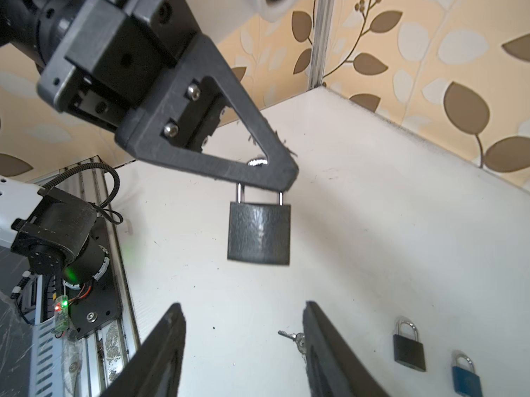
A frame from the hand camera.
[INFO] Aim at the black padlock image vertical direction: Up
[INFO] range to the black padlock: 0.114 meters
[INFO] TCP lateral offset to the black padlock: 0.008 meters right
